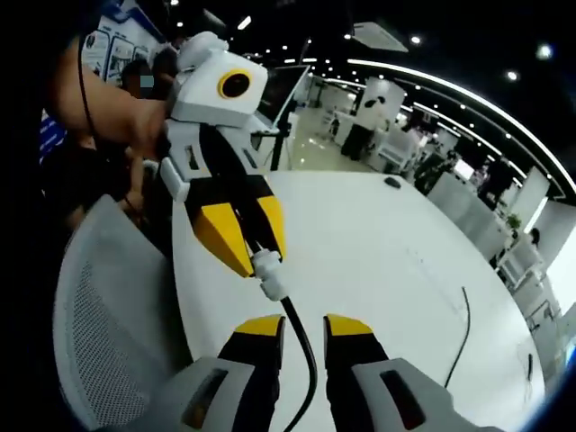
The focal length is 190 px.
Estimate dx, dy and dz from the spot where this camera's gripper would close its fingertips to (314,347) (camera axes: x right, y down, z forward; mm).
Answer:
(24, 129, 121)

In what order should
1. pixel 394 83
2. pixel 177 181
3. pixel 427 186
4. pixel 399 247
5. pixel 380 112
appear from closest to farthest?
pixel 177 181 < pixel 399 247 < pixel 427 186 < pixel 380 112 < pixel 394 83

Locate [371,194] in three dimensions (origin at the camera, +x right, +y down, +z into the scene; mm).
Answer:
(298, -113, 711)

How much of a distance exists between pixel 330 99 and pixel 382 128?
8.385 feet

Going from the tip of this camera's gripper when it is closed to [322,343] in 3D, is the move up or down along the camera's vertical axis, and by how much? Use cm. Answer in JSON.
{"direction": "down", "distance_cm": 12.8}

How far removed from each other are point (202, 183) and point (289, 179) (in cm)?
53.3

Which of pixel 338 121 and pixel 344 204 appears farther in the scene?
pixel 338 121

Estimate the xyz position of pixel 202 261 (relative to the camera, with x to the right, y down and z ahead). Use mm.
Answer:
(-171, 70, 315)

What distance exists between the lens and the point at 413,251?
497 millimetres

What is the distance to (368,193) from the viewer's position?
2.345ft

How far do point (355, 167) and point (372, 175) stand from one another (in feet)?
8.519

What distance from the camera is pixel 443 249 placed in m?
0.557

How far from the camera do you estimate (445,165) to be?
69.96 inches

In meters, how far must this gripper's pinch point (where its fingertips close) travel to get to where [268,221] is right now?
0.067

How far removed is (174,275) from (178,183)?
0.920 feet

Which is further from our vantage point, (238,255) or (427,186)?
(427,186)

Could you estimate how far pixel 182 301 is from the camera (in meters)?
0.246

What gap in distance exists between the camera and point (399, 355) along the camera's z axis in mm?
249

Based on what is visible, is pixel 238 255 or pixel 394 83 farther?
pixel 394 83

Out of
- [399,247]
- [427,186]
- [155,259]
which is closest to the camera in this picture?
[155,259]

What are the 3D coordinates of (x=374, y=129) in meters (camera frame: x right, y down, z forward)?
(1.494, -1.793, 3.085)

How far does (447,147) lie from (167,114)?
17.862 feet

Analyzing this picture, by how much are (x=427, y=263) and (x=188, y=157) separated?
2.040 ft

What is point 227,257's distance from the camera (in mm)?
110

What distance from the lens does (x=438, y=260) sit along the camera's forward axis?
0.497 m

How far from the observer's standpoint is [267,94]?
60.5 cm

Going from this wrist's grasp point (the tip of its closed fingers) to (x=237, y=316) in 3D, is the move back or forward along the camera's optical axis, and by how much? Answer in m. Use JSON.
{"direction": "forward", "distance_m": 0.134}
